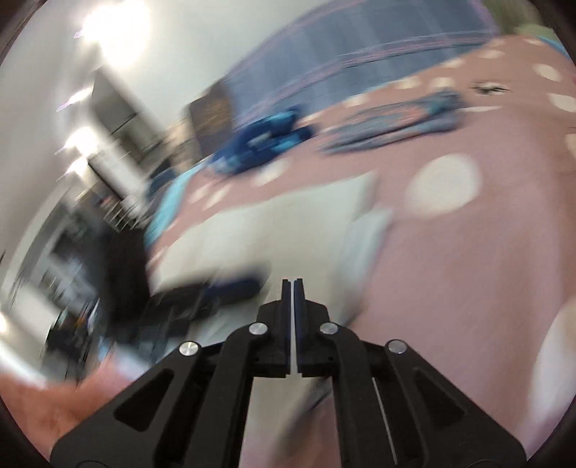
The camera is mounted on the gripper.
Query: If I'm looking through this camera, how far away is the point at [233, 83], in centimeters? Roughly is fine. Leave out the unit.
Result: 109
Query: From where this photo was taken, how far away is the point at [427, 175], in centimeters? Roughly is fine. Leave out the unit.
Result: 17
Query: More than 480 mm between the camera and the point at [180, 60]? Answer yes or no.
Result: Yes
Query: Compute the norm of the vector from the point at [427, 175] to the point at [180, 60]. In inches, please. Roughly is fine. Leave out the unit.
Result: 69
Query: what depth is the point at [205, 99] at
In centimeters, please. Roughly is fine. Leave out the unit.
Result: 122
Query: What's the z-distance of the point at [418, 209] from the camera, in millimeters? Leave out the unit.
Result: 158
